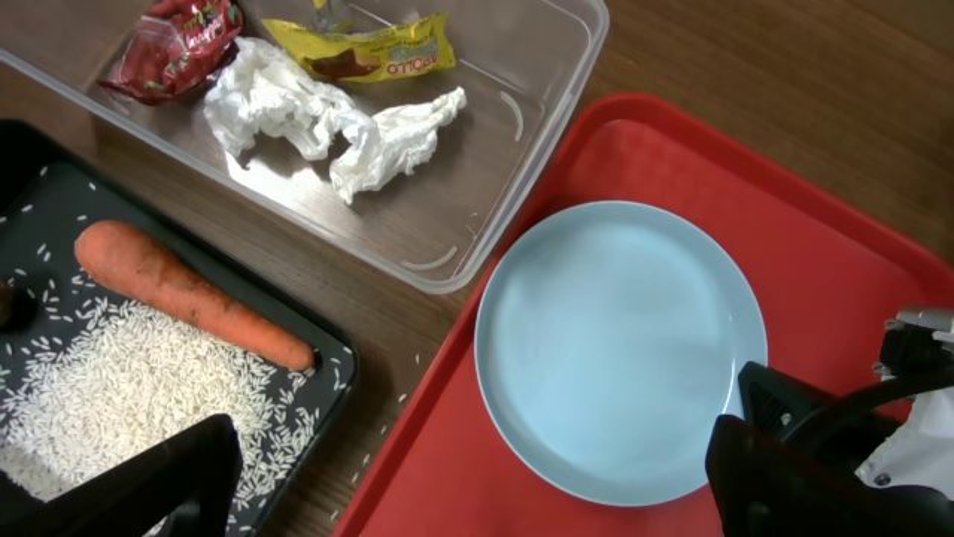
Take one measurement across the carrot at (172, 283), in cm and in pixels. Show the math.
Real span ≈ 14.7 cm
Opposite edges: (80, 237), (312, 353)
Span in the image = sqrt((312 - 80)^2 + (353 - 237)^2) = 259 px
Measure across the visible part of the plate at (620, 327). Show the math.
Real span ≈ 18.8 cm
Opposite edges: (547, 480), (681, 218)
Span in the image = sqrt((681 - 547)^2 + (480 - 218)^2) = 294 px
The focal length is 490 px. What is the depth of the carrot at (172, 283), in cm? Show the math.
Depth = focal length * real span / span in the image = 490 * 14.7 / 259 = 27.8 cm
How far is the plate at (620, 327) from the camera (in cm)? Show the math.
Depth = focal length * real span / span in the image = 490 * 18.8 / 294 = 31.3 cm
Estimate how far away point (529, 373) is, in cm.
30.8
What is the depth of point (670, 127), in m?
0.346
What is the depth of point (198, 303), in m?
0.281
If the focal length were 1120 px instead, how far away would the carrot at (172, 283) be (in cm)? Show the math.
Depth = focal length * real span / span in the image = 1120 * 14.7 / 259 = 63.6 cm
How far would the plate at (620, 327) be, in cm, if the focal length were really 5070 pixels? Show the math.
Depth = focal length * real span / span in the image = 5070 * 18.8 / 294 = 324.2 cm
